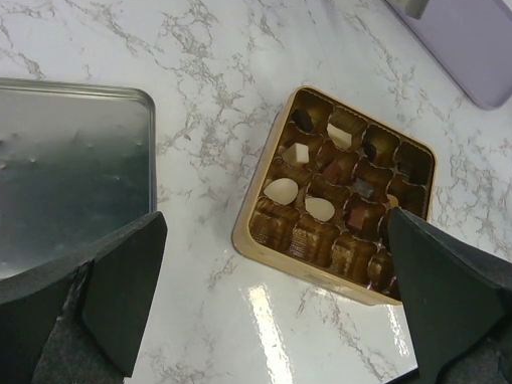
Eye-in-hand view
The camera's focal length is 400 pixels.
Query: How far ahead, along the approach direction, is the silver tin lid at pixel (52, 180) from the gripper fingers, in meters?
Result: roughly 0.139 meters
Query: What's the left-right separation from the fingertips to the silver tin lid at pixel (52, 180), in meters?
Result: left 0.203 meters
